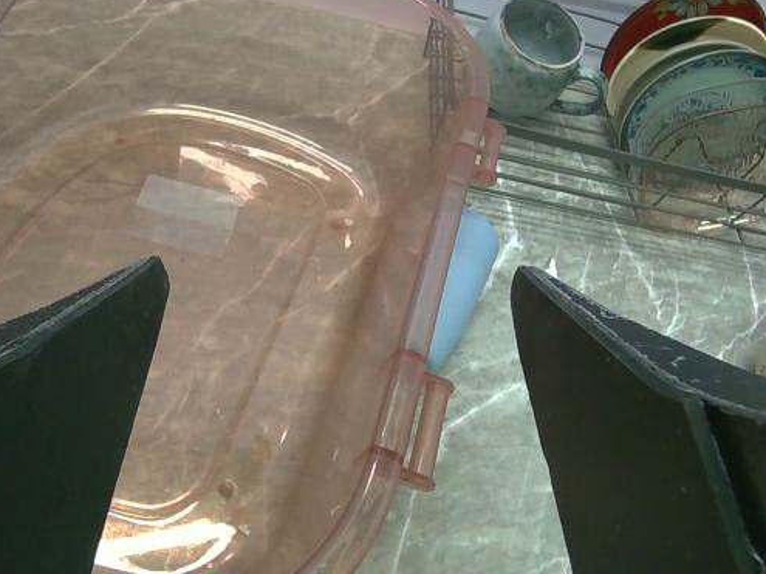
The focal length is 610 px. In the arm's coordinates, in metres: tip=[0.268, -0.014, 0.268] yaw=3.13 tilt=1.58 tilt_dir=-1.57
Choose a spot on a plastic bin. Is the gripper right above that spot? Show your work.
Plastic bin: at (109, 85)
Spot straight below the gripper: (236, 522)
Gap right in the image ≈ -0.158 m
Gap up in the image ≈ 0.324 m
Image right, in the arm's axes = (cos(yaw), sin(yaw)) = (cos(3.13), sin(3.13)) = (-1.000, 0.012)
Image up, in the arm's axes = (-sin(yaw), cos(yaw)) = (-0.012, -1.000)
Move = gap right * image right + gap up * image up = -0.158 * (-1.000, 0.012) + 0.324 * (-0.012, -1.000) = (0.154, -0.326) m
Target = tip + move = (0.268, -0.014) + (0.154, -0.326) = (0.422, -0.340) m
Length of the move = sqrt(0.154^2 + (-0.326)^2) = 0.361 m
Lined up (within 0.02 m)? 0.361 >= 0.02, so no
